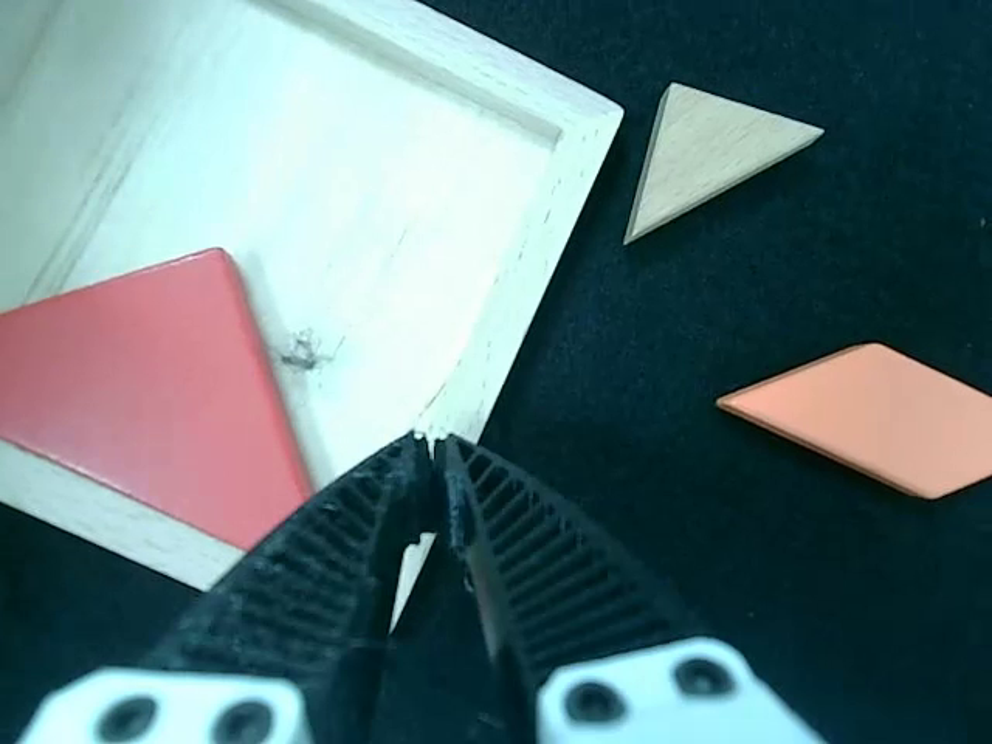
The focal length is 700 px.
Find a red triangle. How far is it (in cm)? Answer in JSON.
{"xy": [140, 388], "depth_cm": 14.4}
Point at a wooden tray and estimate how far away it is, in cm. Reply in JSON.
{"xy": [535, 264], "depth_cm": 15.2}
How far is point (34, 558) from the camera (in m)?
0.144
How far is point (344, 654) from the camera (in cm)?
8.3
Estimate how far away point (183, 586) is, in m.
0.145
